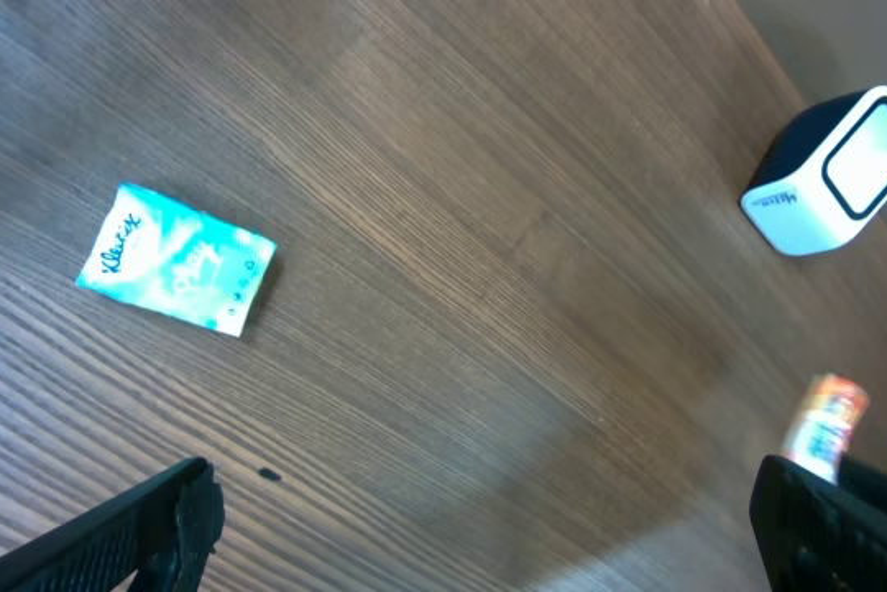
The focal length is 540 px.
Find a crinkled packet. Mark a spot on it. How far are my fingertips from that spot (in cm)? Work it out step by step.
Where the fingertips would meet: at (482, 486), depth ~ 9.5 cm
Crinkled packet: at (178, 263), depth ~ 25.2 cm
Ahead = object depth - fingertip depth = 25.2 - 9.5 = 15.7 cm
Right of the fingertips ~ -14.6 cm
Down from the fingertips ~ -5.0 cm
Distance = sqrt(ahead**2 + right**2 + down**2) = sqrt(15.7**2 + (-14.6)**2 + (-5.0)**2) = 22.0 cm
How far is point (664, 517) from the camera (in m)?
0.431
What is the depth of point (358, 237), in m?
0.322
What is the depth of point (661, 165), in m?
0.429
